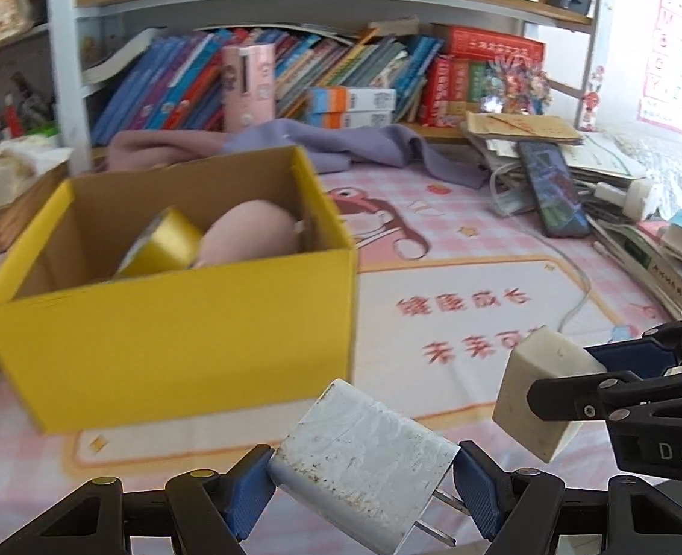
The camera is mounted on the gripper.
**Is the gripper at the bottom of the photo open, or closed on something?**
Closed on a white plug adapter.

**What depth does the camera see the surface at column 312, row 458 at?**
The camera is 12.9 centimetres from the surface at column 312, row 458.

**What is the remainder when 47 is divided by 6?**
The remainder is 5, because 6 times 7 is 42 and 47 minus 42 is 5.

**For my depth test, please say which of the surface at column 359, row 310 and the surface at column 187, row 341 is the farther object.**
It would be the surface at column 359, row 310.

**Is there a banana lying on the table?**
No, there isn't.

**Between the gold tape roll located at column 161, row 242 and the surface at column 482, row 205, which is nearer the lens?**
The gold tape roll located at column 161, row 242, it seems.

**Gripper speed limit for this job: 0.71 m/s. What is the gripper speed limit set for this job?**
0.71 m/s.

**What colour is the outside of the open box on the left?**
Yellow.

**Where along the depth axis is the surface at column 271, row 122, counting from the camera?**
Looks like 66.0 centimetres.

